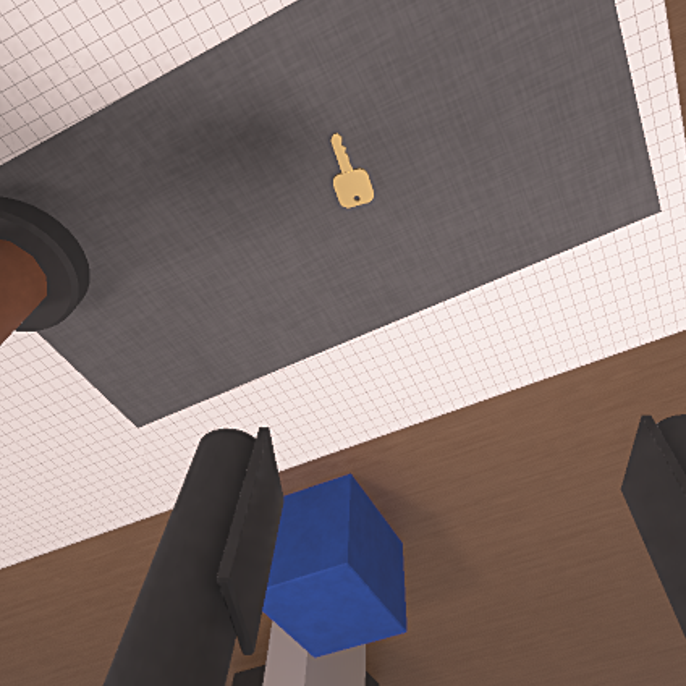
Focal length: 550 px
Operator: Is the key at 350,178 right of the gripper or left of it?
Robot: left
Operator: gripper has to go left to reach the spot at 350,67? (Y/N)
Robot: Y
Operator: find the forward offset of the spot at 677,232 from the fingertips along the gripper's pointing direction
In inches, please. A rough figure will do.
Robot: 10 in
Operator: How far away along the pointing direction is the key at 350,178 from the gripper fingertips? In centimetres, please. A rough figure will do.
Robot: 25 cm
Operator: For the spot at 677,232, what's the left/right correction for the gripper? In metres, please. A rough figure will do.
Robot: 0.18 m to the right
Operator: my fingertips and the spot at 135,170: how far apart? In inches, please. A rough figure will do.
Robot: 12 in
